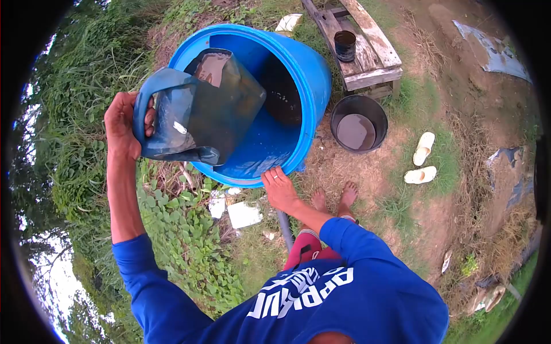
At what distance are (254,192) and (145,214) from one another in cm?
145.3

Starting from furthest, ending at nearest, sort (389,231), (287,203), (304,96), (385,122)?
(389,231) → (385,122) → (287,203) → (304,96)

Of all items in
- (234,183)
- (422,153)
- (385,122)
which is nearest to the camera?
(234,183)

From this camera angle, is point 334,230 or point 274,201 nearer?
point 334,230

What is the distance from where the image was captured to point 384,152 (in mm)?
1065

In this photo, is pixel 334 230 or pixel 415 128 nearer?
pixel 334 230

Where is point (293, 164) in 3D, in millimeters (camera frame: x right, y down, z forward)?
(40, -45, 515)

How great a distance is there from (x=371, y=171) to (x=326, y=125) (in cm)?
47.0

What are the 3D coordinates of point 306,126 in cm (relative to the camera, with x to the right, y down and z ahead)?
(7.2, -14.1, 44.6)

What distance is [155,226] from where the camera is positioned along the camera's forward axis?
165.0 cm

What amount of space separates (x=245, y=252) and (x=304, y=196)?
72.4cm

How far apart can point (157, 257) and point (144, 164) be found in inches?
61.92

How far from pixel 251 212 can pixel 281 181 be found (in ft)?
3.035

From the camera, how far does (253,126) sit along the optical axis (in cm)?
101.8

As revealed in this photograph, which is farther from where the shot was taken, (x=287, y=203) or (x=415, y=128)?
(x=415, y=128)

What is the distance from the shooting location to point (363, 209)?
115.6 cm

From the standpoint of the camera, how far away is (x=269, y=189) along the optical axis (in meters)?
0.557

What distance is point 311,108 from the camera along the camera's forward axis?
1.307ft

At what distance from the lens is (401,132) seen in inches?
39.54

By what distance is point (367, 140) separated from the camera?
3.710ft

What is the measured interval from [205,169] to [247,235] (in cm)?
91.5

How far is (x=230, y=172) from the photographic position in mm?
708

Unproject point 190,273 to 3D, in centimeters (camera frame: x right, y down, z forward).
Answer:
(-101.5, 107.0, 162.5)
